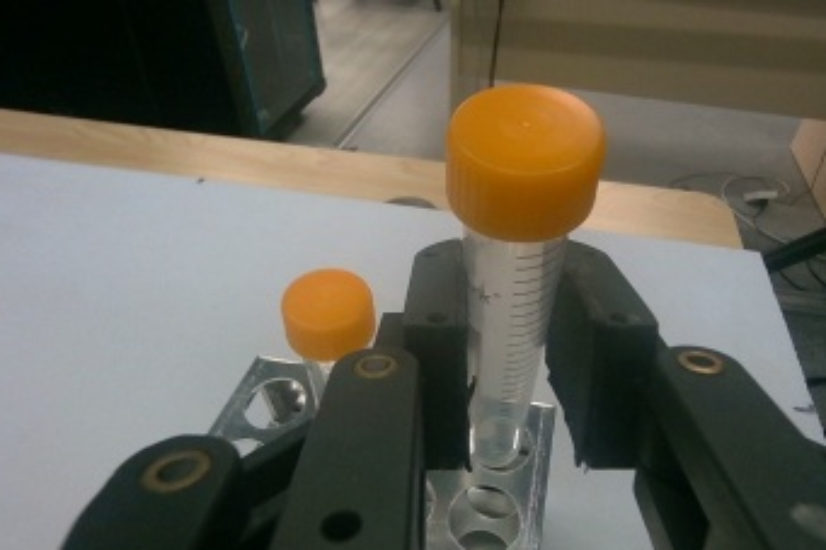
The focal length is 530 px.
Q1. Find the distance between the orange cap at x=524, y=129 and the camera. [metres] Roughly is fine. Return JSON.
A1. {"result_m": 0.06}

